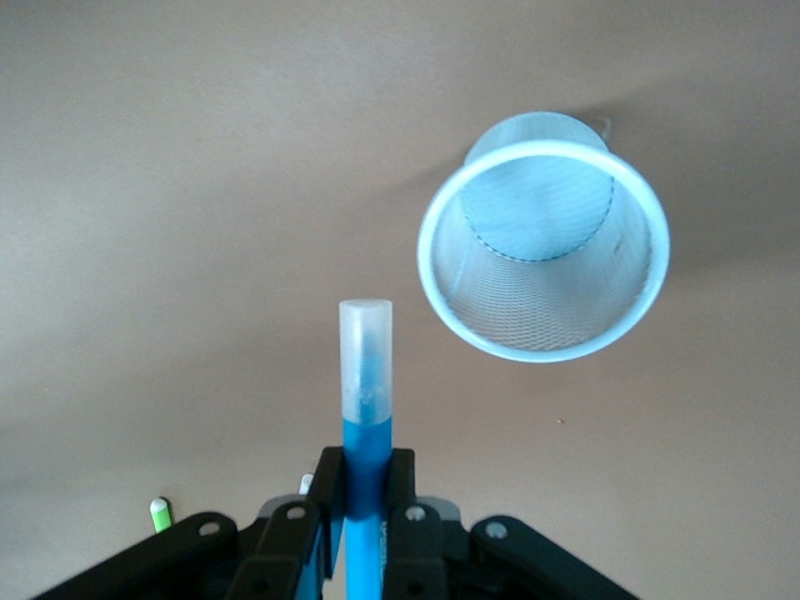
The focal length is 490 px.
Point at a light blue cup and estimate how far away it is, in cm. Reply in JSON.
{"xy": [543, 250], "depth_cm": 27.1}
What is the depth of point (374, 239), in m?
0.298
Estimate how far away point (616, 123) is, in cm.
23.6
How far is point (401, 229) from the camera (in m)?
0.291
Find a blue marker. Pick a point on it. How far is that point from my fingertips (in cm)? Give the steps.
Where the fingertips would meet: at (371, 478), depth ≈ 16.4 cm
Blue marker: at (365, 319), depth ≈ 12.8 cm
Ahead = object depth - fingertip depth = 12.8 - 16.4 = -3.6 cm
Right of the fingertips ≈ 0.1 cm
Down from the fingertips ≈ -5.5 cm
Straight-line distance = sqrt(ahead^2 + right^2 + down^2) = sqrt((-3.6)^2 + 0.1^2 + (-5.5)^2) = 6.6 cm
